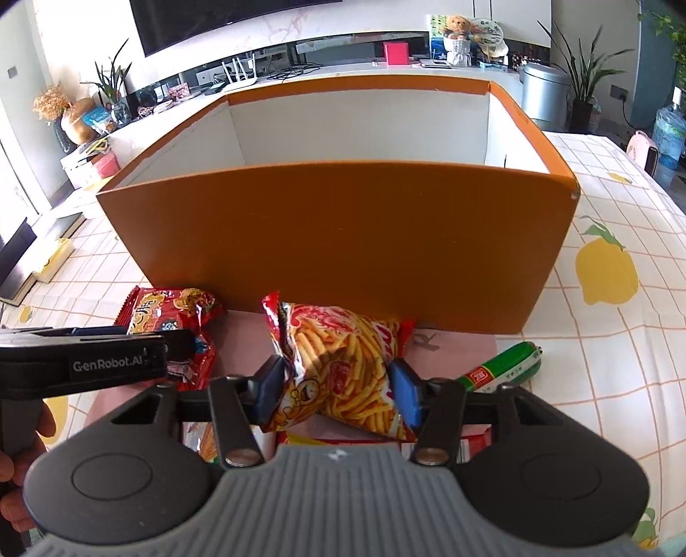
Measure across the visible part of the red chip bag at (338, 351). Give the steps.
Actual size ≈ 5.0 cm
Endpoints: (334, 418), (342, 308)
Size in pixels = √((342 − 334)² + (418 − 308)²) = 110 px
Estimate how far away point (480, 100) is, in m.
0.257
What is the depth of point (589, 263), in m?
0.222
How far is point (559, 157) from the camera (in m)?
0.127
